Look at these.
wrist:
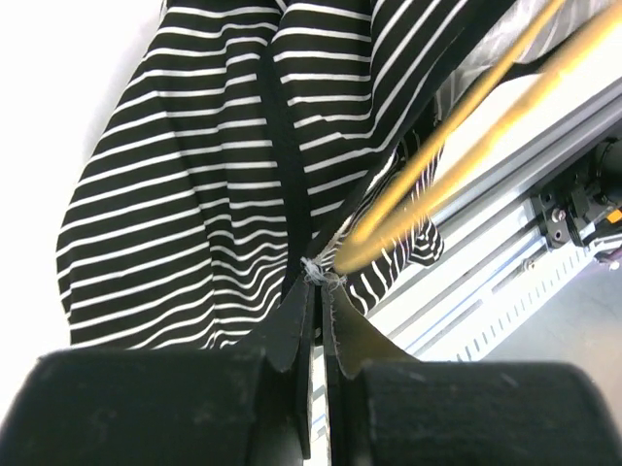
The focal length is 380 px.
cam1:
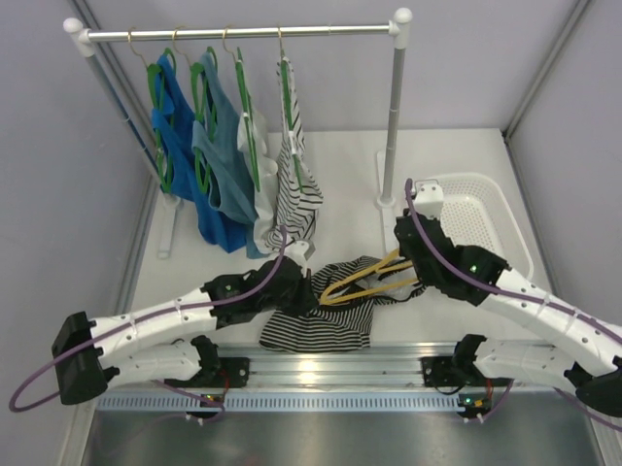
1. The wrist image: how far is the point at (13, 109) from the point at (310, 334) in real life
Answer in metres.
Around 0.199 m, point to point.
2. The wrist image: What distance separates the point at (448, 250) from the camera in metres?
0.321 m, roughly.
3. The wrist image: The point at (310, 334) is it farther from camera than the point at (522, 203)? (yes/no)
no
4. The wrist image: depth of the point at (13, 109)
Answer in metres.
That's 0.187 m.
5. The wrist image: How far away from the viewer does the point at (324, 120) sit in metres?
Around 0.185 m.
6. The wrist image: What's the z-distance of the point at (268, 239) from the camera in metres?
0.209 m, roughly.
